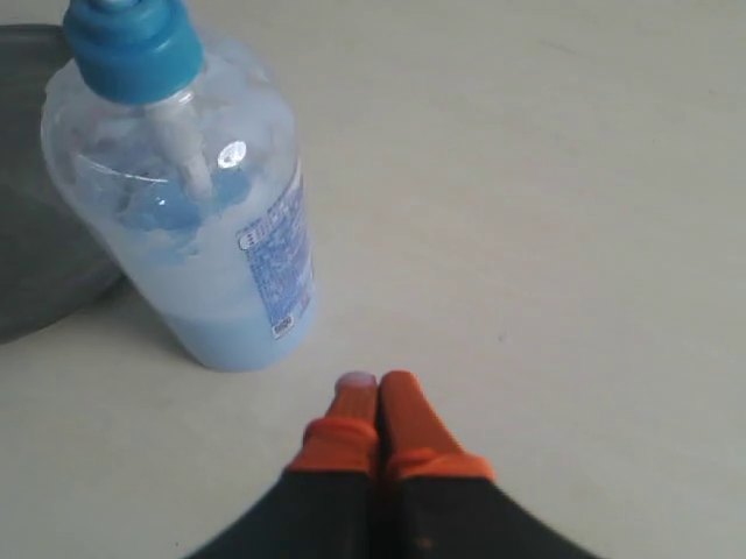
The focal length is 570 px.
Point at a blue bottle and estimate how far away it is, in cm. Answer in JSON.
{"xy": [169, 144], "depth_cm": 17.9}
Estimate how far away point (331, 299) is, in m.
0.361
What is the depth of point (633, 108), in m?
0.442
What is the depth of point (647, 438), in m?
0.326
